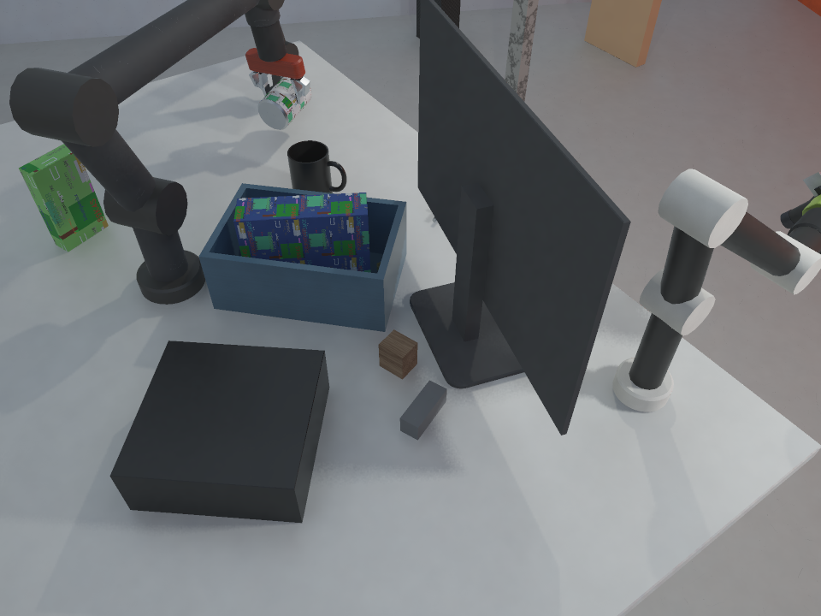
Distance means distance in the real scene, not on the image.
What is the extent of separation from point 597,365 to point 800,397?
1345mm

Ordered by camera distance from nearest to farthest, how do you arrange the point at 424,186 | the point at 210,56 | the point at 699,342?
1. the point at 424,186
2. the point at 699,342
3. the point at 210,56

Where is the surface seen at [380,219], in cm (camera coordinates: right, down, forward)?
(-5.2, -15.7, 120.4)

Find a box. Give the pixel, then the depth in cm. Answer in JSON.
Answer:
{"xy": [226, 432], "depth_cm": 88.8}

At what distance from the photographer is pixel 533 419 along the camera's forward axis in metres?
1.011

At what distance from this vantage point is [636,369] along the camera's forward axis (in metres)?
0.997

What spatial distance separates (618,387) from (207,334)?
2.175ft

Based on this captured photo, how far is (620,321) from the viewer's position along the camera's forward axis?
1151 mm

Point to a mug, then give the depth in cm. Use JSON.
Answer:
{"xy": [313, 171], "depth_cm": 130.7}

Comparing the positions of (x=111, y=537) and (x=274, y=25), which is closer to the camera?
(x=111, y=537)

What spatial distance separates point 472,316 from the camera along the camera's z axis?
1.066 m

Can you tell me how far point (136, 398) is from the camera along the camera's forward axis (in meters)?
1.035

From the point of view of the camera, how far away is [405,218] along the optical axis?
1.197m

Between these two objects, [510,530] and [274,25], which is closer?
[510,530]

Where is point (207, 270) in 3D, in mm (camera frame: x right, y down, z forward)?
(-329, -60, 1101)

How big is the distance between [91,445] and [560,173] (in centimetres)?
75.0

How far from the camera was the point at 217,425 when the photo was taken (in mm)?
895

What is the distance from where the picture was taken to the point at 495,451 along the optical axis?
973 mm

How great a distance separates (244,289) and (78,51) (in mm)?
3238
